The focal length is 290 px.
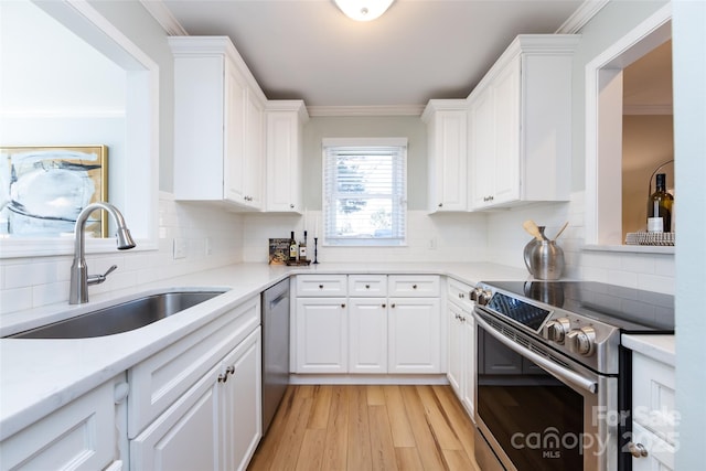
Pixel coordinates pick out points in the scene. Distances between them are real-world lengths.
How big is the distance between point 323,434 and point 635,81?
362 centimetres

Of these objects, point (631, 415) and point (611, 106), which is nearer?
point (631, 415)

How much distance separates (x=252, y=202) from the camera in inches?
92.4

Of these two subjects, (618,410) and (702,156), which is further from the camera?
(618,410)

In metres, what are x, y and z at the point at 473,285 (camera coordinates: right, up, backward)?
(0.73, -0.30, -1.76)

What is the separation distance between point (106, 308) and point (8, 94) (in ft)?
9.72

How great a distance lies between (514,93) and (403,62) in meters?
0.83

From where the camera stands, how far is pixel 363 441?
1721 mm

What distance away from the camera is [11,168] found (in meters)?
2.60

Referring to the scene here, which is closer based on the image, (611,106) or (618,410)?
(618,410)

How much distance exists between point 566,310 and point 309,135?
2.68 m

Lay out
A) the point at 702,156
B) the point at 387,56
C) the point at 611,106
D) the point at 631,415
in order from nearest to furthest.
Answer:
the point at 702,156 → the point at 631,415 → the point at 611,106 → the point at 387,56

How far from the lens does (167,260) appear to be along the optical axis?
1791mm

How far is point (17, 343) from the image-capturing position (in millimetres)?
702

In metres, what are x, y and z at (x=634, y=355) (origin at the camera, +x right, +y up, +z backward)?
(0.74, -0.32, -0.77)

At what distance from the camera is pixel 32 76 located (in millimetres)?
2354

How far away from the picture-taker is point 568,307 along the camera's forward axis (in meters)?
1.01

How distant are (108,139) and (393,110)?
9.02 feet

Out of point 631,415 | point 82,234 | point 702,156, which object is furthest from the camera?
point 82,234

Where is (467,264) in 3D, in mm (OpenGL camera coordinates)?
(1075, -270, -2762)

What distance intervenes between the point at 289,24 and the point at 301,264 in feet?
5.95

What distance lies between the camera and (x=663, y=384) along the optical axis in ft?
2.28

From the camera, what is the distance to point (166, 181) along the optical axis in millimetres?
1815
